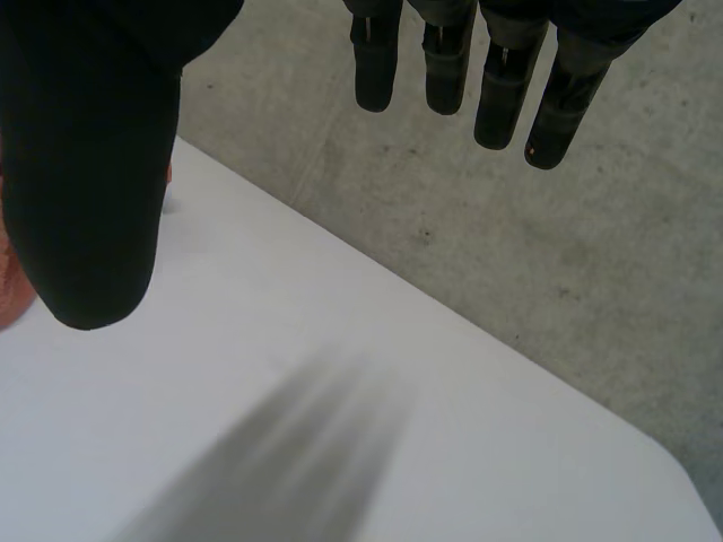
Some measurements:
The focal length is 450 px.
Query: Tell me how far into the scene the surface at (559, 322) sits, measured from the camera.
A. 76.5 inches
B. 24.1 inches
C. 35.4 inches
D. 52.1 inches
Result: B.
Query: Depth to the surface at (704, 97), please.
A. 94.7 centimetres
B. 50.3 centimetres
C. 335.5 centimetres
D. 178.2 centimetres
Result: B.
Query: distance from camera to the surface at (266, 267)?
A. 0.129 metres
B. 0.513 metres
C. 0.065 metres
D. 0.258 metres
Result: B.
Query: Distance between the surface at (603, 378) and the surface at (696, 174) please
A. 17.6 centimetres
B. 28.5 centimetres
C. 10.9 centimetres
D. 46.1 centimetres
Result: B.
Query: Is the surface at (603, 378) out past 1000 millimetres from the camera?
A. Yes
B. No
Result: B.
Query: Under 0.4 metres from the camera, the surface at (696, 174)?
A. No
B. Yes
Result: A.
